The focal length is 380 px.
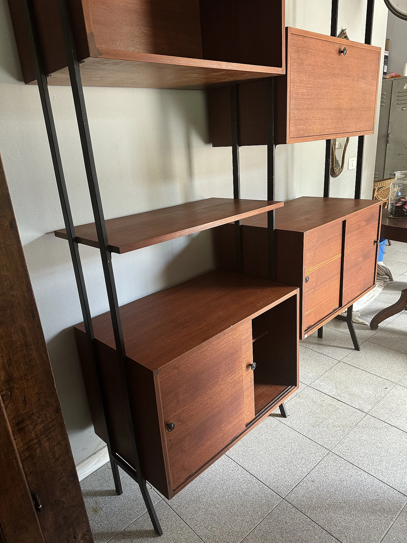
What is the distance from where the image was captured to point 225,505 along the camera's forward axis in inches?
58.4

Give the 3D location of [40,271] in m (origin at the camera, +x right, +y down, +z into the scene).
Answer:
(-0.57, 0.00, 1.34)

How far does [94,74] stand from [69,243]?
52 cm

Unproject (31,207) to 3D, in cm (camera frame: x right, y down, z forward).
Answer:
(-57, -21, 128)

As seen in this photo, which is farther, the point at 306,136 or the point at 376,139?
the point at 376,139

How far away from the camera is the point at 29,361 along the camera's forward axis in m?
0.97

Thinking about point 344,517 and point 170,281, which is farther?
point 170,281

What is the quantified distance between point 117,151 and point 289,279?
890mm

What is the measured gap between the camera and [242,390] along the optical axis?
147 cm

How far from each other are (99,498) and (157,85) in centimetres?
163

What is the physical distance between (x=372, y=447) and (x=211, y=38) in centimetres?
184

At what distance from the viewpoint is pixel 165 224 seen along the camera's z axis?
1296 millimetres

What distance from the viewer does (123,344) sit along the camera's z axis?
1.18 m

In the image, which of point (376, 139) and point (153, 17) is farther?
point (376, 139)

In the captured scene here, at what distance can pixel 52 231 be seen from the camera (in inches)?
52.9

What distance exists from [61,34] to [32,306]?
2.21ft

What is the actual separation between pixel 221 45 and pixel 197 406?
53.1 inches

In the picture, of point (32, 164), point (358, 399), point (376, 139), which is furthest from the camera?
point (376, 139)

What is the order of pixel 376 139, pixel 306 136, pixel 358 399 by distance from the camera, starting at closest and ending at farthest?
pixel 306 136, pixel 358 399, pixel 376 139

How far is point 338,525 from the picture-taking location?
4.51ft

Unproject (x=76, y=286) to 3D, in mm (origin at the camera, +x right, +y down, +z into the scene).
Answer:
(-481, 56, 1449)

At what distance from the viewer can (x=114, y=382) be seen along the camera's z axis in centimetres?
132

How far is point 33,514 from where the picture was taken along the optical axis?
1038mm
